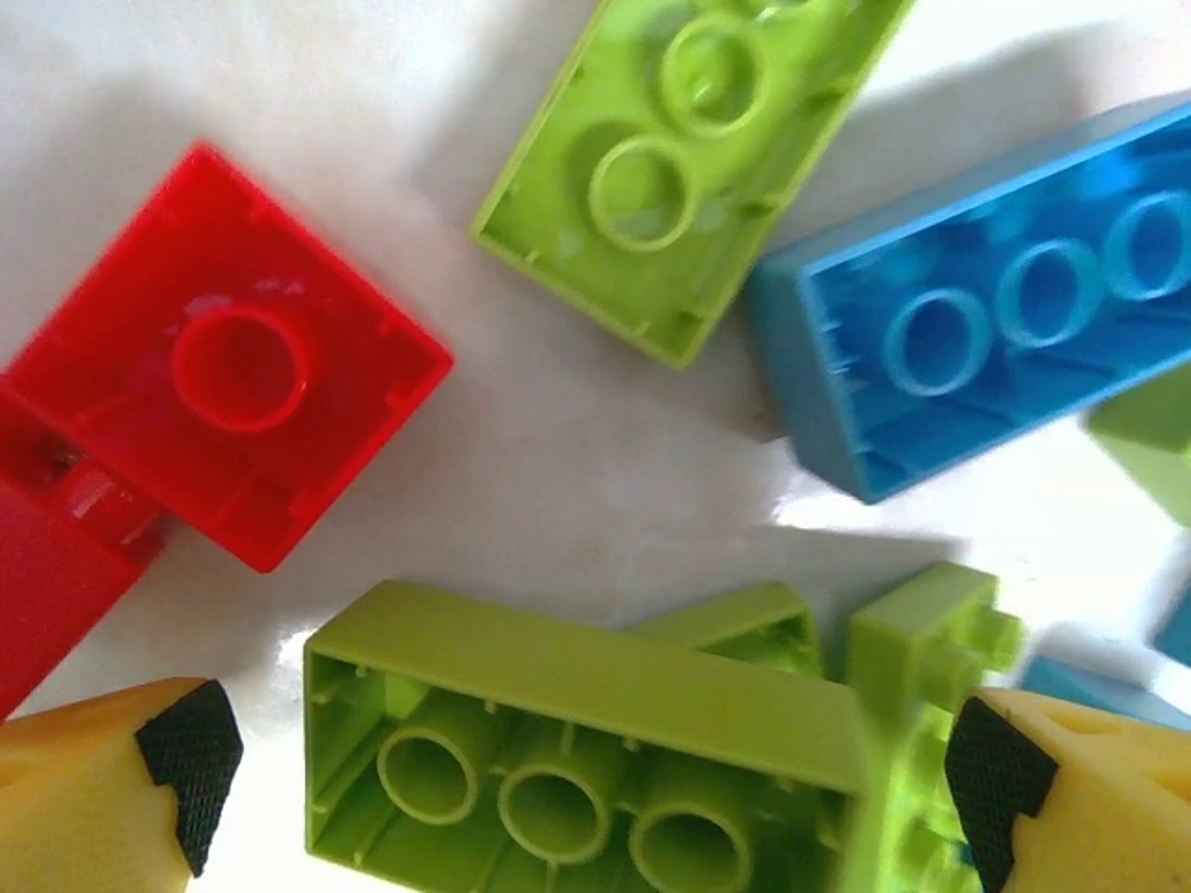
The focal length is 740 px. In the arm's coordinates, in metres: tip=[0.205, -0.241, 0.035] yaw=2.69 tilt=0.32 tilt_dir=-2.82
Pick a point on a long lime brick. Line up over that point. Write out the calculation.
Long lime brick: at (577, 745)
Going straight down, the gripper lands at: (589, 719)
Gap right in the picture ≈ -0.003 m
Gap up in the picture ≈ 0.002 m
Picture right, in the arm's axes = (cos(yaw), sin(yaw)) = (cos(2.69), sin(2.69)) = (-0.900, 0.436)
Picture up, in the arm's axes = (-sin(yaw), cos(yaw)) = (-0.436, -0.900)
Move = gap right × picture right + gap up × picture up = -0.003 × (-0.900, 0.436) + 0.002 × (-0.436, -0.900) = (0.002, -0.003) m
Target = tip + move = (0.205, -0.241) + (0.002, -0.003) = (0.207, -0.244) m
Distance to move = √(0.002² + (-0.003)²) = 0.004 m
Lined up to begin with (within 0.02 m)? 0.004 < 0.02, so yes
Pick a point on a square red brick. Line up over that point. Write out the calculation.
Square red brick: at (233, 382)
Going straight down, the gripper lands at: (589, 719)
Gap right in the picture ≈ -0.038 m
Gap up in the picture ≈ 0.045 m
Picture right, in the arm's axes = (cos(yaw), sin(yaw)) = (cos(2.69), sin(2.69)) = (-0.900, 0.436)
Picture up, in the arm's axes = (-sin(yaw), cos(yaw)) = (-0.436, -0.900)
Move = gap right × picture right + gap up × picture up = -0.038 × (-0.900, 0.436) + 0.045 × (-0.436, -0.900) = (0.015, -0.057) m
Target = tip + move = (0.205, -0.241) + (0.015, -0.057) = (0.220, -0.298) m
Distance to move = √(0.015² + (-0.057)²) = 0.059 m
Lined up to begin with (within 0.02 m)? 0.059 ≥ 0.02, so no
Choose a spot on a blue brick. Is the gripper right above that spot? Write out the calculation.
Blue brick: at (1005, 315)
Going straight down, the gripper lands at: (589, 719)
Gap right in the picture ≈ 0.053 m
Gap up in the picture ≈ 0.051 m
Picture right, in the arm's axes = (cos(yaw), sin(yaw)) = (cos(2.69), sin(2.69)) = (-0.900, 0.436)
Picture up, in the arm's axes = (-sin(yaw), cos(yaw)) = (-0.436, -0.900)
Move = gap right × picture right + gap up × picture up = 0.053 × (-0.900, 0.436) + 0.051 × (-0.436, -0.900) = (-0.070, -0.023) m
Target = tip + move = (0.205, -0.241) + (-0.070, -0.023) = (0.135, -0.264) m
Distance to move = √((-0.070)² + (-0.023)²) = 0.074 m
Lined up (within 0.02 m)? 0.074 ≥ 0.02, so no
